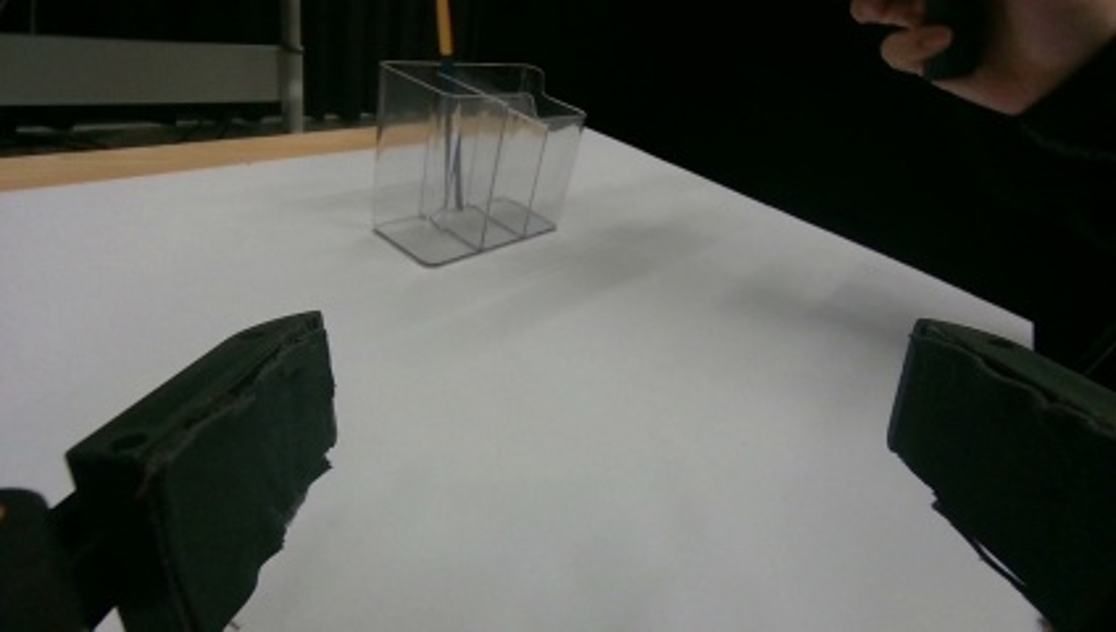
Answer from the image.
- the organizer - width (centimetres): 13.2
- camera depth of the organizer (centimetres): 31.8
